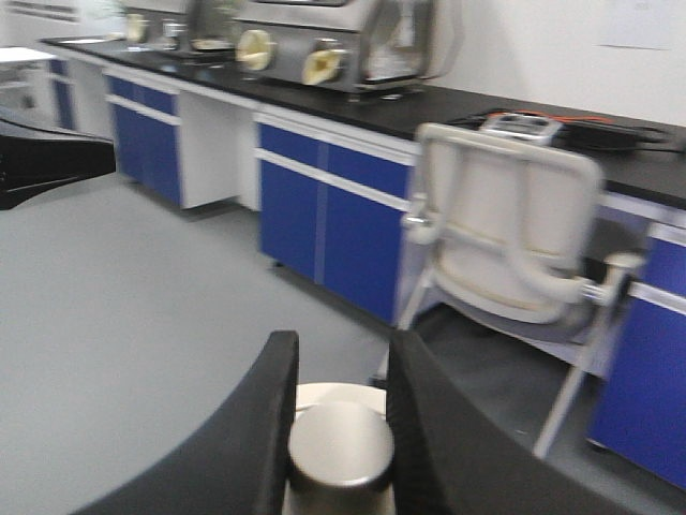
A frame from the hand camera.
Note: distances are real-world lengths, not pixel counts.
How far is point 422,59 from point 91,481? 1.74 m
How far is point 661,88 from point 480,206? 0.91 m
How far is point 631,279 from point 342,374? 0.88 m
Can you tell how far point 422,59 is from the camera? 2.05 m
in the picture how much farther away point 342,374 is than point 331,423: 1.59 m
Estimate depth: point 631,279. 1.19 m
